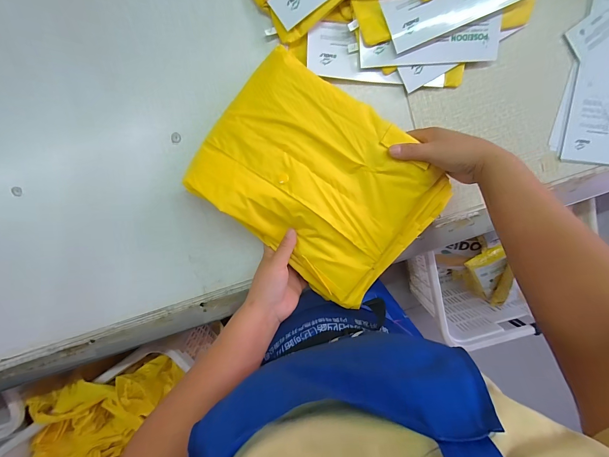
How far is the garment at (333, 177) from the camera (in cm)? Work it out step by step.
Edge pixels: (231, 102), (410, 244)
Actual size ≈ 30.6 cm
Apparent size = √((410 − 231)² + (244 − 102)²) = 228 px
Focal length ≈ 280 px
Distance from the camera = focal length × actual size / apparent size = 280 × 30.6 / 228 = 37.6 cm
